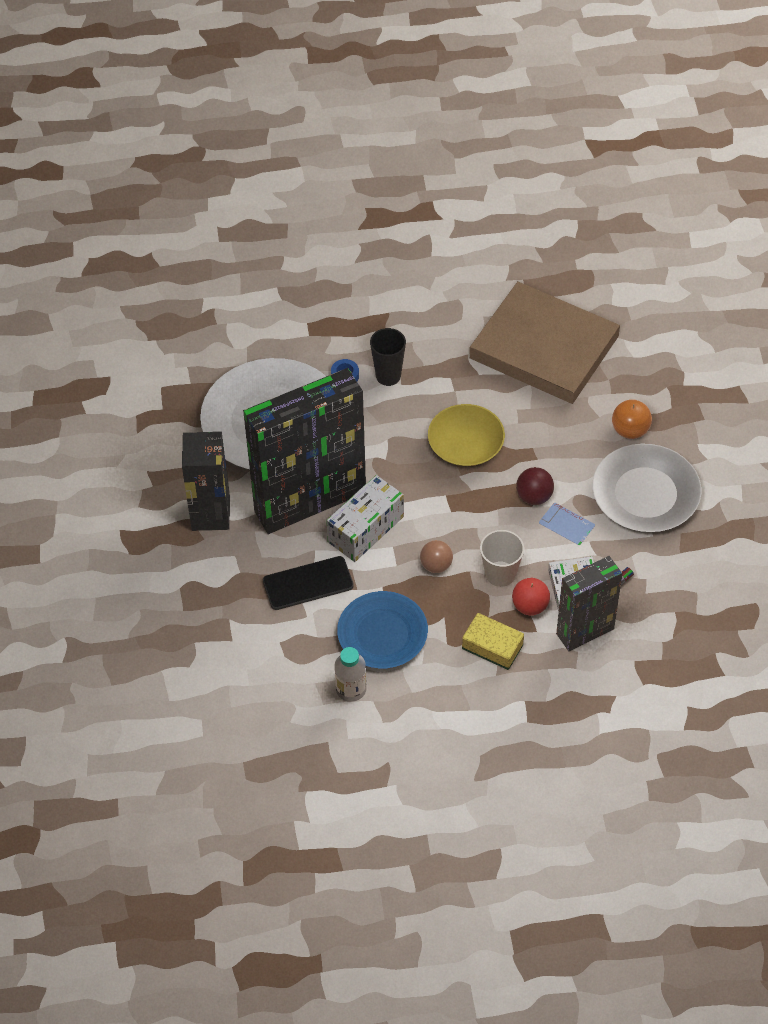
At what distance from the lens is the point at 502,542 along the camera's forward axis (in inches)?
139.68

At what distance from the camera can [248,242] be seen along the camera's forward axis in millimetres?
4022

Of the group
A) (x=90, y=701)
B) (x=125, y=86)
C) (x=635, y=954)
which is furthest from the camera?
(x=125, y=86)

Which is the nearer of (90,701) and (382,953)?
(382,953)

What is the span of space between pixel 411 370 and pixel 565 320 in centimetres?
30.4

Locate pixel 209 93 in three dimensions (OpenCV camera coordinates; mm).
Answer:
(-360, -864, 4260)

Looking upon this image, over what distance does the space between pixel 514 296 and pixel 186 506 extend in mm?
751

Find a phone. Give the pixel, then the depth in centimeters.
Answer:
(308, 583), 355.7 centimeters

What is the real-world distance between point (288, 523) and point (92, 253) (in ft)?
2.492

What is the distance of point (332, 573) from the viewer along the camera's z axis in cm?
356.8

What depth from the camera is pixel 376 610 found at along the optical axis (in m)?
3.527

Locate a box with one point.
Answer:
(588,603)

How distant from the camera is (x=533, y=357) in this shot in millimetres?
3804

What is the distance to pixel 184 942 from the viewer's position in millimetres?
3191

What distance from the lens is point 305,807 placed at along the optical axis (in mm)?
3321

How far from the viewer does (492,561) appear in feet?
11.736

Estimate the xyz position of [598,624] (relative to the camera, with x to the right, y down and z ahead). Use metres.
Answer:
(0.360, 0.189, 3.460)

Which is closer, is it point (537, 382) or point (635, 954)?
point (635, 954)

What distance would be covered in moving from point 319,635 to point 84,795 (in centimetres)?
48.0
